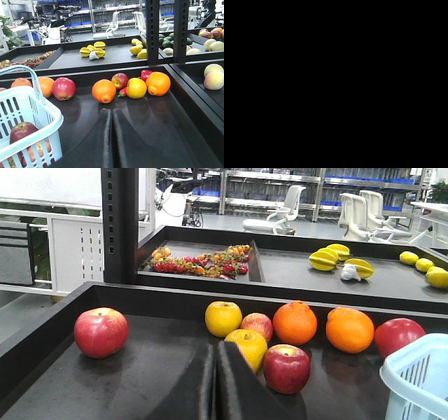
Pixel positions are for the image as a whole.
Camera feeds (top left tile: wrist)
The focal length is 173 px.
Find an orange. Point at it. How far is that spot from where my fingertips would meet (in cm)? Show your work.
Where the fingertips would meet: pixel (112, 123), depth ≈ 12.0 cm
Orange: pixel (104, 90), depth ≈ 64.3 cm
Forward = object depth - fingertip depth = 64.3 - 12.0 = 52.3 cm
Right of the fingertips ≈ -2.9 cm
Down from the fingertips ≈ 0.7 cm
Total distance = √(forward² + right² + down²) = √(52.3² + (-2.9)² + 0.7²) = 52.4 cm
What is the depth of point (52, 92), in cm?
72.5
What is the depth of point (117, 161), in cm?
7.5
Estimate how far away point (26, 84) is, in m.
0.759
